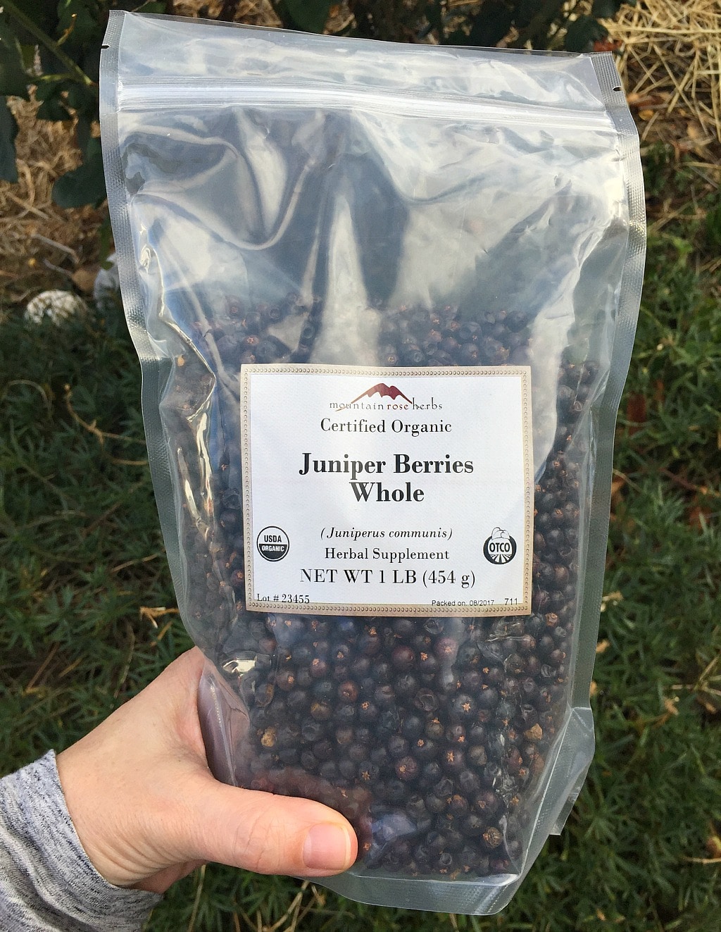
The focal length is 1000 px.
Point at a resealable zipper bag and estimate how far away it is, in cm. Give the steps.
Position in the image: (381, 415)
Opposite edges: (335, 37), (453, 911)
Apparent span = √((453 - 335)² + (911 - 37)²) = 882 px
Physical span ≈ 31.3 cm
Depth = focal length · physical span / apparent span = 1000 · 31.3 / 882 = 35.5 cm
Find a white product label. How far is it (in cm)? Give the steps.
Position in the image: (386, 490)
Opposite edges: (244, 479), (532, 501)
Apparent span = √((532 - 244)² + (501 - 479)²) = 289 px
Physical span ≈ 9.9 cm
Depth = focal length · physical span / apparent span = 1000 · 9.9 / 289 = 34.3 cm
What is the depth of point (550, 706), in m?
0.356
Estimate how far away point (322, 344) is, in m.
0.348
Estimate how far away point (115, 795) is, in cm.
38.0
